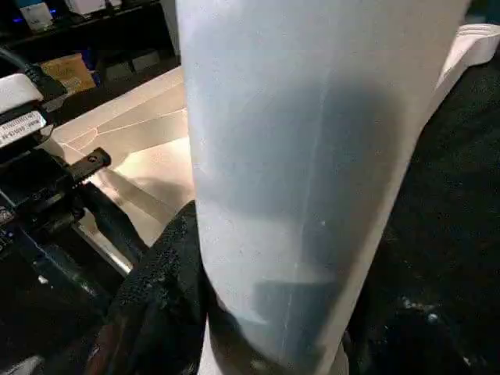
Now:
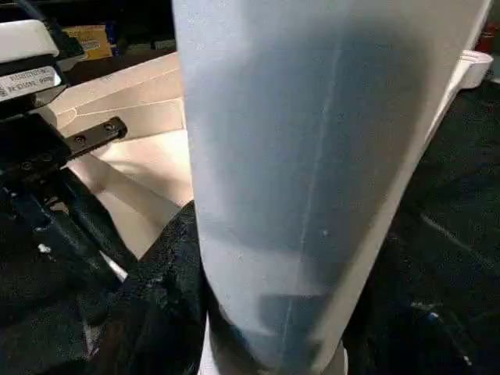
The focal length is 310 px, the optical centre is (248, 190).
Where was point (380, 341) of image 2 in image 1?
on the gripper
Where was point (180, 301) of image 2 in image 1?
on the gripper
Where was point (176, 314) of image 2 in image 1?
on the gripper
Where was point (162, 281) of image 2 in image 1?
on the gripper
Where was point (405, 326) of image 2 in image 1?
on the gripper
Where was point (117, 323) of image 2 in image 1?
on the gripper
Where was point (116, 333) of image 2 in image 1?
on the gripper
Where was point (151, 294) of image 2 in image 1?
on the gripper
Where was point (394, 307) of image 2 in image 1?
on the gripper
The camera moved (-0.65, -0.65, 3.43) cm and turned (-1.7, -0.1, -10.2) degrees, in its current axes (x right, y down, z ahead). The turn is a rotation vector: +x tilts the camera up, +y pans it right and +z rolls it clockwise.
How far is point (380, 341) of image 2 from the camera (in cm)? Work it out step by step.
Same point in image 1: it moves with the camera, so can't triangulate
Estimated depth ≈ 6.5 cm
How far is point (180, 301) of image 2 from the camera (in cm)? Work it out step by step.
Same point in image 1: it moves with the camera, so can't triangulate
Estimated depth ≈ 6.5 cm
